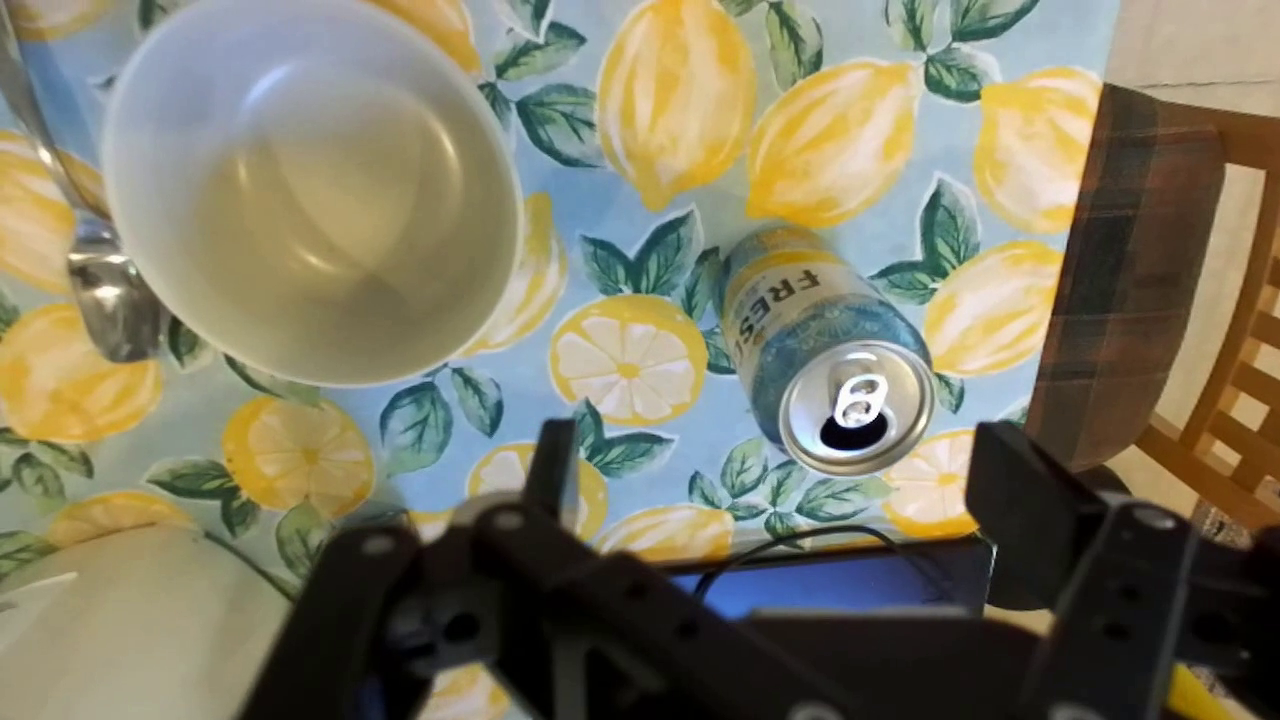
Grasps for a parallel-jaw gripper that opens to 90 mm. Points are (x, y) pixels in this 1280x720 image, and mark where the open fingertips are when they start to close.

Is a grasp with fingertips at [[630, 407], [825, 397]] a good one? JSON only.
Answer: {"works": false, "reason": "finger_hits_object"}

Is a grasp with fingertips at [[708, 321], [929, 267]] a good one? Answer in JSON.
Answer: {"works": false, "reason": "slips"}

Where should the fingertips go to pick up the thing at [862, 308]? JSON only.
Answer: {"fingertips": [[729, 428], [930, 303]]}

